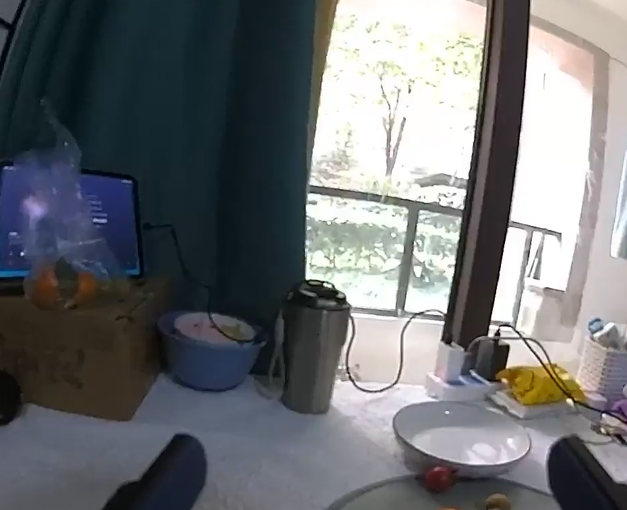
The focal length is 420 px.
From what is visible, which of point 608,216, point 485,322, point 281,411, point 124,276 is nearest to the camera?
point 124,276

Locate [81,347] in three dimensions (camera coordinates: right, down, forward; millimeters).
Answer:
(-268, 92, 409)

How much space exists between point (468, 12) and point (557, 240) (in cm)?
173.6

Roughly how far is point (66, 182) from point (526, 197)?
224.5 centimetres

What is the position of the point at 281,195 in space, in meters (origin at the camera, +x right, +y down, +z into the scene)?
(-0.045, -0.083, 0.569)

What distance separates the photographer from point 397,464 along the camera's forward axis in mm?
417

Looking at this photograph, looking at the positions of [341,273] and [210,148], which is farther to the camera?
[341,273]

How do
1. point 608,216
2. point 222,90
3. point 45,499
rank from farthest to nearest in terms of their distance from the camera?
point 608,216 > point 222,90 > point 45,499

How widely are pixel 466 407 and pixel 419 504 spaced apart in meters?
0.22

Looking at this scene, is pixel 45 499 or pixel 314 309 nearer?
pixel 45 499

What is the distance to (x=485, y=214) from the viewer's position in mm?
721

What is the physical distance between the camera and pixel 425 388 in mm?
655

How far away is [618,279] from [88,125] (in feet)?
8.28

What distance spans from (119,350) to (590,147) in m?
2.40

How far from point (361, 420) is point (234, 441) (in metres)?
0.18

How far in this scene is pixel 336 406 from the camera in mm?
560

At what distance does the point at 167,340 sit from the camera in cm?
52.6

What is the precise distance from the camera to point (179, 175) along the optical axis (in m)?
0.63

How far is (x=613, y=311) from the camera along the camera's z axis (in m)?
1.97

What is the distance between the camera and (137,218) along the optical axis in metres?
0.60

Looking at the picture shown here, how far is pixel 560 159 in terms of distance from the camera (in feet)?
6.55

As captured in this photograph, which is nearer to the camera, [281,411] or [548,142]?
[281,411]

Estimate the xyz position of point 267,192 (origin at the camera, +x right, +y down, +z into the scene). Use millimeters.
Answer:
(-66, -89, 578)
